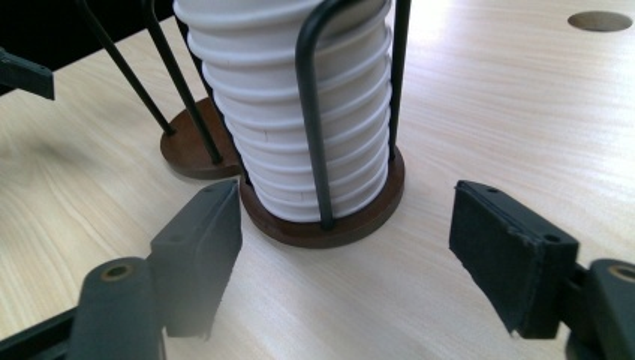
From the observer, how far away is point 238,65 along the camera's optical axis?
116mm

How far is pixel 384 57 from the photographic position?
14.0 centimetres

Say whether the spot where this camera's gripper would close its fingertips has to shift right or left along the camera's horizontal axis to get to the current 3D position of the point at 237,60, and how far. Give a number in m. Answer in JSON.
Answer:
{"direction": "left", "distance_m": 0.037}

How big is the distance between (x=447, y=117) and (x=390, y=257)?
130 mm

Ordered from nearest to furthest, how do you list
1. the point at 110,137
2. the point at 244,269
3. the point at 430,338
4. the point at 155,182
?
1. the point at 430,338
2. the point at 244,269
3. the point at 155,182
4. the point at 110,137

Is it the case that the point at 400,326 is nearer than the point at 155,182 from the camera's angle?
Yes

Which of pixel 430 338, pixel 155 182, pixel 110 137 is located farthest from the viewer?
pixel 110 137

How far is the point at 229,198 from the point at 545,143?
0.717 ft

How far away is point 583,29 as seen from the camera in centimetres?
30.7

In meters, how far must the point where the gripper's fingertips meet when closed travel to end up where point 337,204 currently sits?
0.064

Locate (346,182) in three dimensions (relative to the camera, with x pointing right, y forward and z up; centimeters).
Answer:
(1.5, 16.5, -0.1)

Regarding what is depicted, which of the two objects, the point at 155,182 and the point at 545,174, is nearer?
the point at 545,174

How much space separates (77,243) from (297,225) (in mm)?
156

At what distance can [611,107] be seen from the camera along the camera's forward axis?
0.228 metres

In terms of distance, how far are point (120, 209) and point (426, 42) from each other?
0.319 m

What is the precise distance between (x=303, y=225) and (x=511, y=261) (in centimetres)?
12.2

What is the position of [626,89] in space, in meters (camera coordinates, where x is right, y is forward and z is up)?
(0.229, 0.239, 0.067)

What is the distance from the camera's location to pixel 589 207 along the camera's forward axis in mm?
178

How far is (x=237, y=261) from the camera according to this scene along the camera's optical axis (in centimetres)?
18.8

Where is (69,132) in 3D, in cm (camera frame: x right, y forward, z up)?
(-24.7, 32.3, 4.7)

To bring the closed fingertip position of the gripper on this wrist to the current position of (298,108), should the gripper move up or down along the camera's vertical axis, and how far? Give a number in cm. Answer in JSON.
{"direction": "up", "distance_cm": 3.4}

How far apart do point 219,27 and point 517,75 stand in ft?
0.857

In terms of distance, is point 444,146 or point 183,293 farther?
point 444,146

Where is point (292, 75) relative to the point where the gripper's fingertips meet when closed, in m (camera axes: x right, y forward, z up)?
(-0.017, 0.005, 0.044)

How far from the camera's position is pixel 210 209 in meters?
0.080

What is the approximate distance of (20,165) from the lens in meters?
0.297

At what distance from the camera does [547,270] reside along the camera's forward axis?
67 mm
